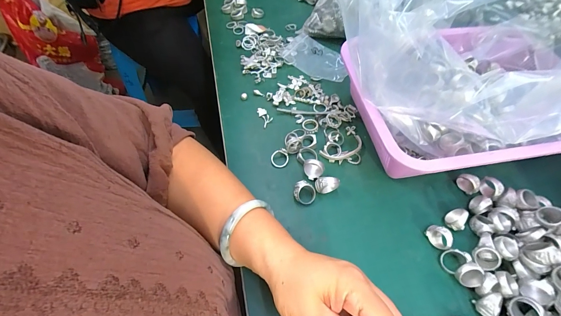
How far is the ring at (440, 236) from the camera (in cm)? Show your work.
Opposite edges: (425, 235), (452, 235)
Actual size ≈ 3.1 cm
Apparent size = 452 - 425 = 27 px
Focal length ≈ 270 px
Distance = focal length × actual size / apparent size = 270 × 3.1 / 27 = 31.0 cm
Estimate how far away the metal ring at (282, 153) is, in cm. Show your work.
Opposite edges: (281, 148), (281, 168)
Actual size ≈ 2.7 cm
Apparent size = 168 - 148 = 20 px
Distance = focal length × actual size / apparent size = 270 × 2.7 / 20 = 36.5 cm
